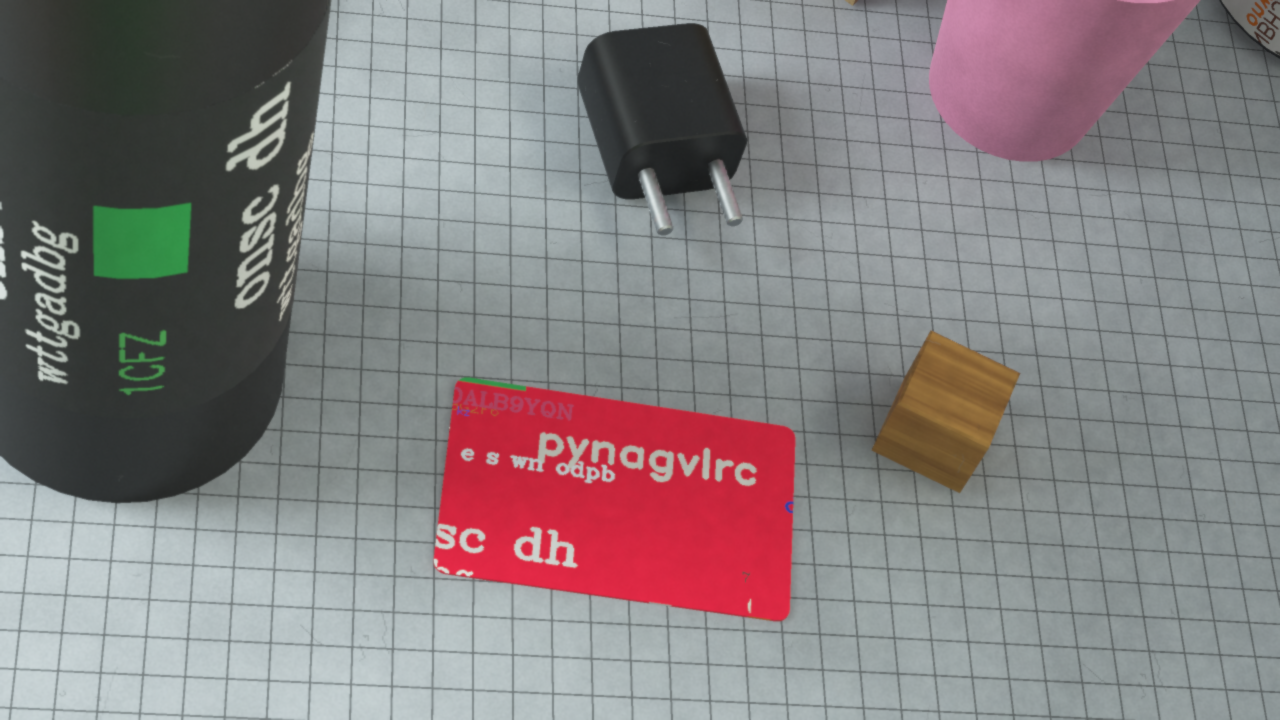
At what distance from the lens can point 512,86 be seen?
2.101ft

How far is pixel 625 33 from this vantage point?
2.046 ft

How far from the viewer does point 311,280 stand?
597mm

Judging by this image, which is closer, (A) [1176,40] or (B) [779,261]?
(B) [779,261]

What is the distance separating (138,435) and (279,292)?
0.047 meters

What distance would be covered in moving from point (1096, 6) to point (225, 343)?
0.231 m

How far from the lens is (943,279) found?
63.4cm

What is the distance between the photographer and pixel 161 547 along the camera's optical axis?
55.2 centimetres

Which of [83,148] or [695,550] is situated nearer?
[83,148]

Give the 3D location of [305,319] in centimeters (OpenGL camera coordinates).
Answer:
(-8.2, 1.0, -59.1)

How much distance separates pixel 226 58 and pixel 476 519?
0.573 feet

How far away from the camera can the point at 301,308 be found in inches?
23.31

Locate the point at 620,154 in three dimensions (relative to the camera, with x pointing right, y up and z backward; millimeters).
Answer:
(-5, 52, -611)

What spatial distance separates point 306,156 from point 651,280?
14.9 cm

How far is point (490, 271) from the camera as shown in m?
0.608

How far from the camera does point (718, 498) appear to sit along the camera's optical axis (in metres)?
0.586

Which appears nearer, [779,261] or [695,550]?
[695,550]

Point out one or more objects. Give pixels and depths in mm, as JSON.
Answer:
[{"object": "charger", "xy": [663, 116], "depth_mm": 612}]
